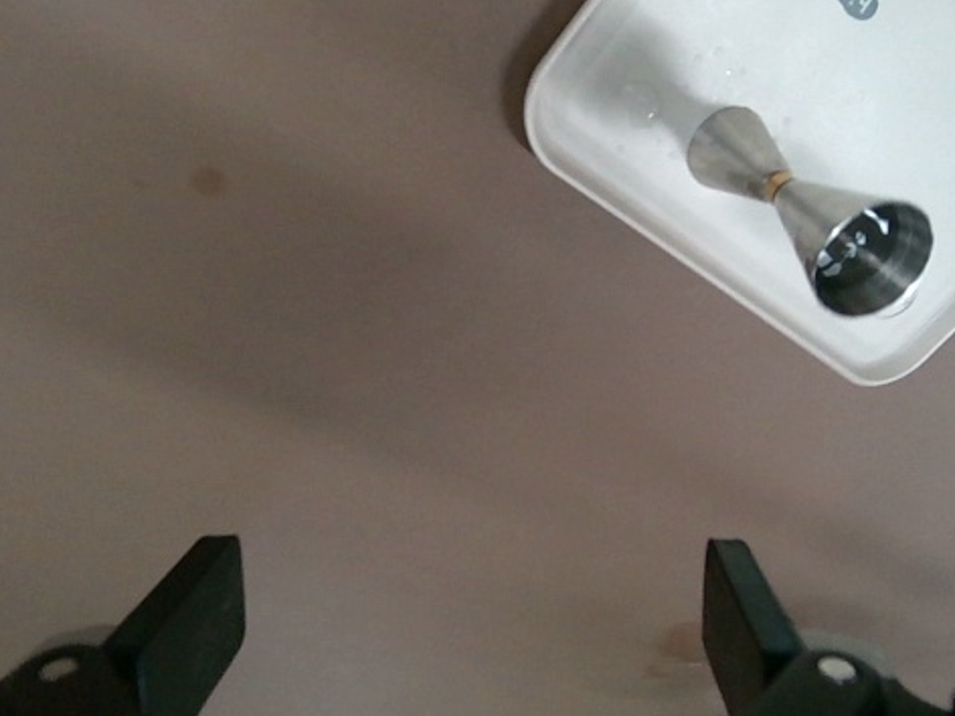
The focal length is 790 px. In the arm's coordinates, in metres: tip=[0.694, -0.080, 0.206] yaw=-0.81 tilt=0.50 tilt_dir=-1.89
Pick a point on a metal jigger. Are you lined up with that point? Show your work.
Metal jigger: pixel (864, 245)
Where the gripper would land: (375, 200)
Gap right in the picture ≈ 0.161 m
Gap up in the picture ≈ 0.010 m (as if seen from straight overhead; perspective puts the point's pixel below the landing spot)
Picture right, in the arm's axes = (cos(yaw), sin(yaw)) = (cos(-0.81), sin(-0.81)) = (0.689, -0.724)
Picture up, in the arm's axes = (-sin(yaw), cos(yaw)) = (0.724, 0.689)
Move = gap right × picture right + gap up × picture up = 0.161 × (0.689, -0.724) + 0.010 × (0.724, 0.689) = (0.118, -0.110) m
Target = tip + move = (0.694, -0.080) + (0.118, -0.110) = (0.812, -0.190) m
Distance to move = √(0.118² + (-0.110)²) = 0.161 m
Lined up (within 0.02 m)? 0.161 ≥ 0.02, so no
